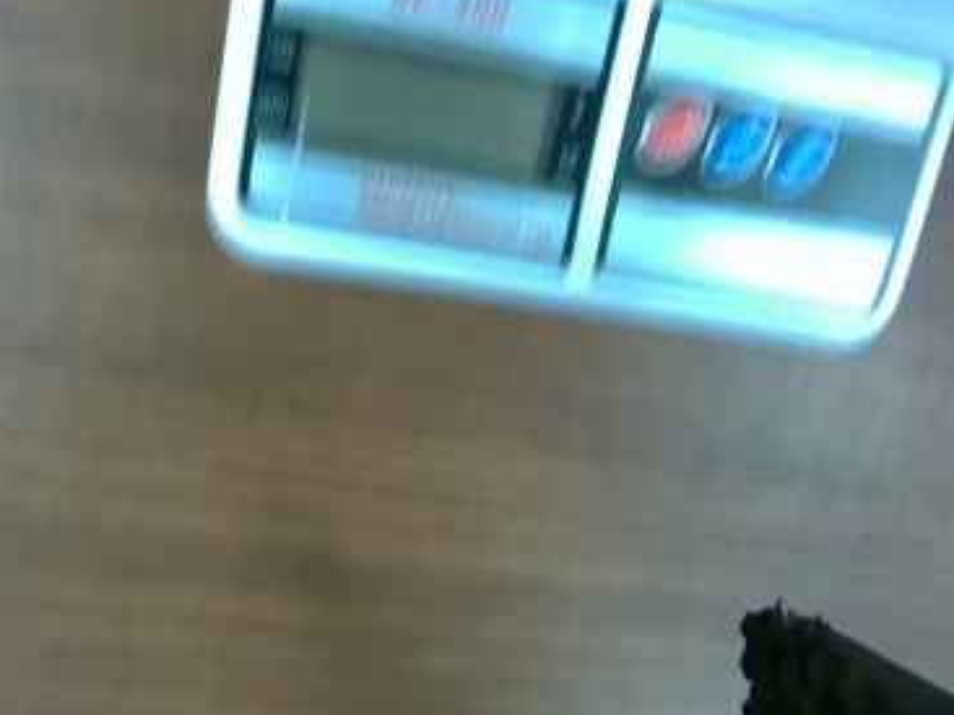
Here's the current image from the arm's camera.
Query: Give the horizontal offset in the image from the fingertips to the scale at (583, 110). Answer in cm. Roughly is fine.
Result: 4 cm to the right
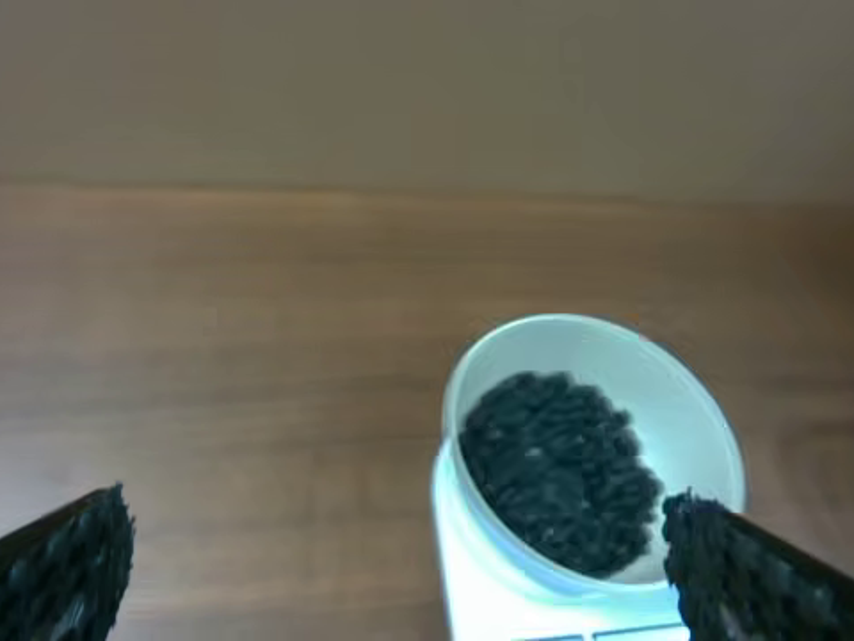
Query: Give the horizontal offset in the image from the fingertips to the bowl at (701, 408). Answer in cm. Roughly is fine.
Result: 18 cm to the right
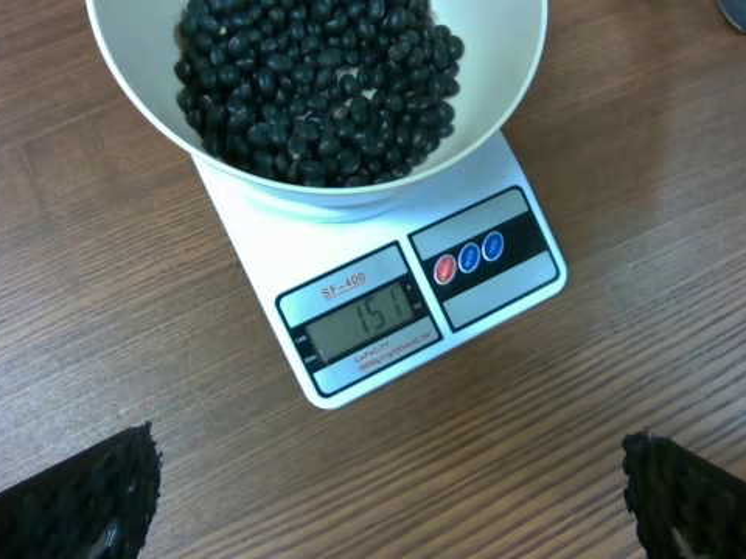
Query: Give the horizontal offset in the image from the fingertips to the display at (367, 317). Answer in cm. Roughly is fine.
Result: 2 cm to the left
